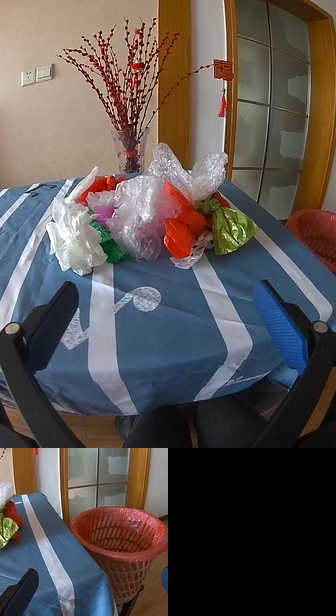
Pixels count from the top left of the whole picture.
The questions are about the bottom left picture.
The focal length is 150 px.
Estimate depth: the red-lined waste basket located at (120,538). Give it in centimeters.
roughly 57.5 cm
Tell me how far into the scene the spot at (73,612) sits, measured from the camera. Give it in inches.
roughly 10.5 in
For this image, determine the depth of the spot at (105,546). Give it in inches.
roughly 23.0 in
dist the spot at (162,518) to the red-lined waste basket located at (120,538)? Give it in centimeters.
roughly 185.3 cm
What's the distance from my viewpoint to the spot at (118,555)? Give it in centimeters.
roughly 30.3 cm
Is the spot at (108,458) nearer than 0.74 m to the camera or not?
nope
